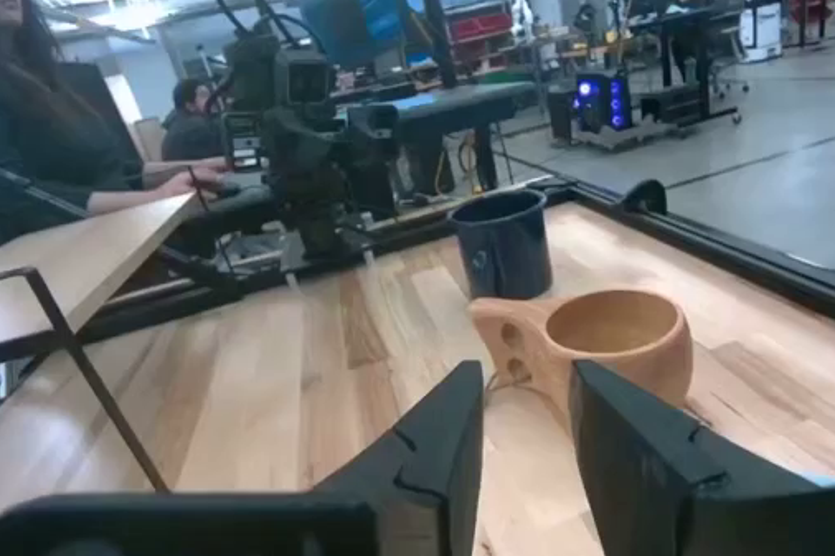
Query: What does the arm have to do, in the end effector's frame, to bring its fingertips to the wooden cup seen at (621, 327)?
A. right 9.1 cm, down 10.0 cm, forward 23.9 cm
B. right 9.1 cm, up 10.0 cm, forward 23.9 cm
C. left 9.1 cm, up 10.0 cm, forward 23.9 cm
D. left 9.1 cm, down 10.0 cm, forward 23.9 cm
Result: A
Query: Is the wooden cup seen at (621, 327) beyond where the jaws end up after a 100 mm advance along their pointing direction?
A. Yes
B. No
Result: A
